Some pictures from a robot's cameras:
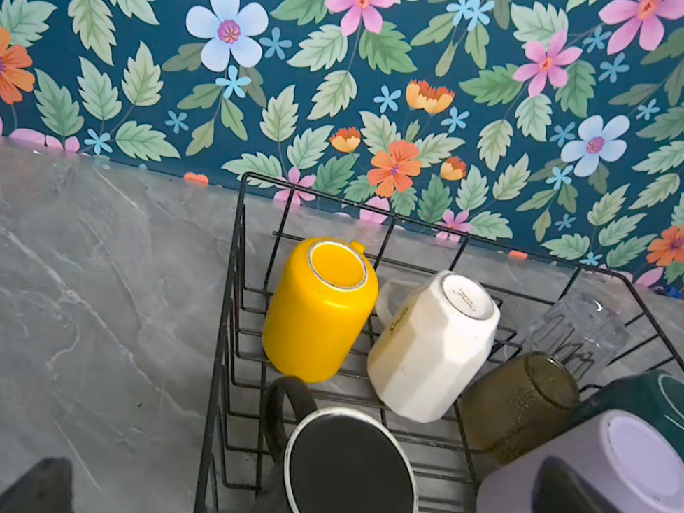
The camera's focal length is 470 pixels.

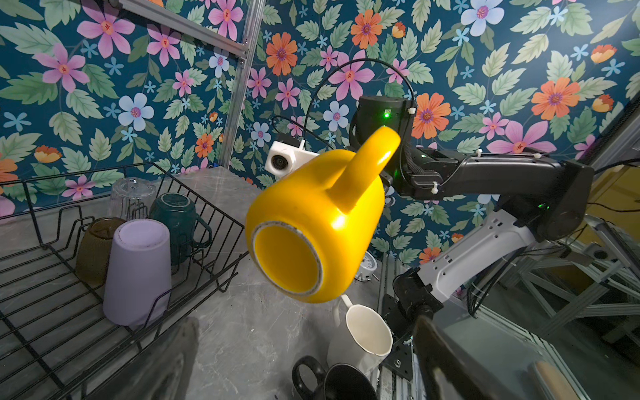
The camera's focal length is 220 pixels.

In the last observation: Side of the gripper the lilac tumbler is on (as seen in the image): left
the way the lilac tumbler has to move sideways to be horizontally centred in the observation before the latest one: left.
